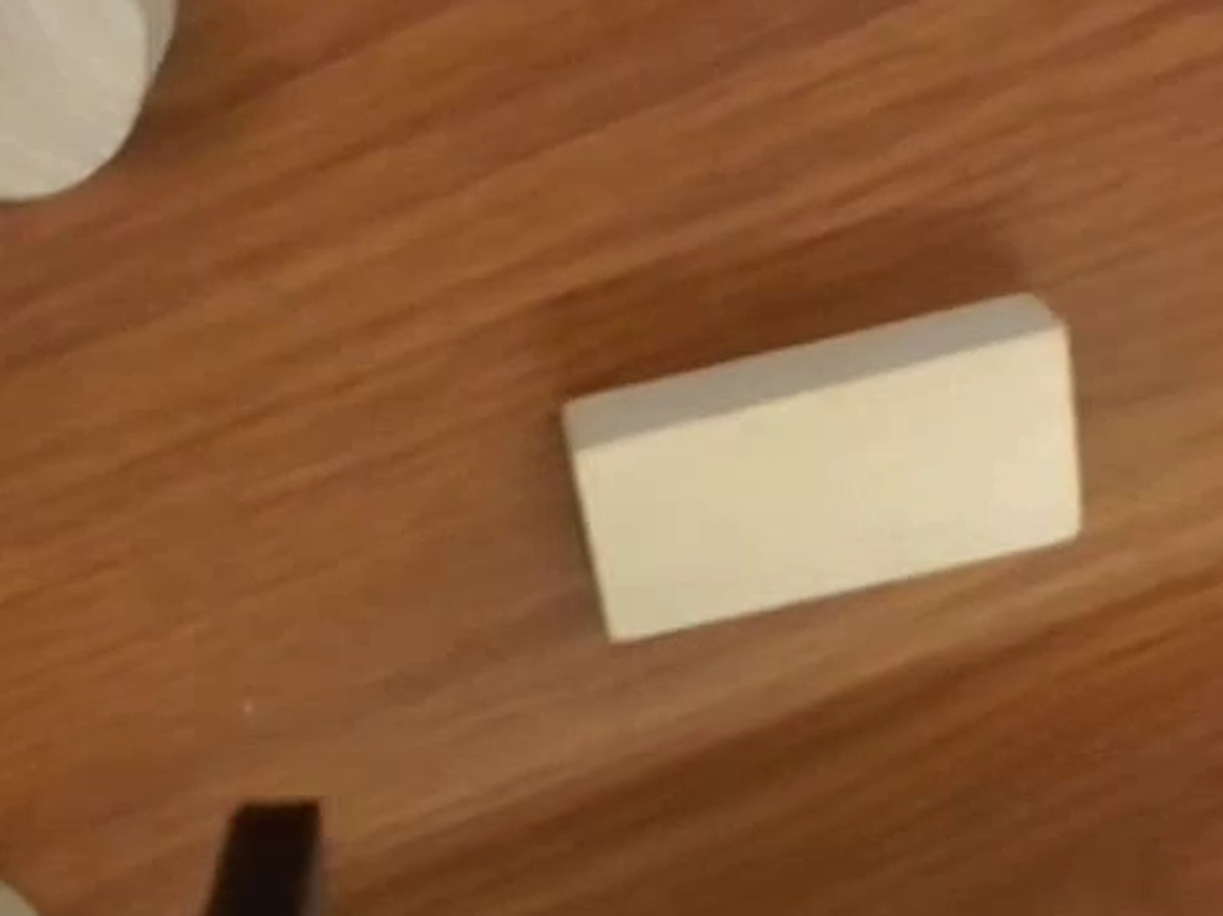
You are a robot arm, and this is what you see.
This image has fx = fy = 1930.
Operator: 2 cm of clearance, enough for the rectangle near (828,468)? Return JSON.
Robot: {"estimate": false}
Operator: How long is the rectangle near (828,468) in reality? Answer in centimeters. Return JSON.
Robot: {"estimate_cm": 6.1}
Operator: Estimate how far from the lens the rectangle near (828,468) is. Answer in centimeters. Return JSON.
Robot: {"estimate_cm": 23.7}
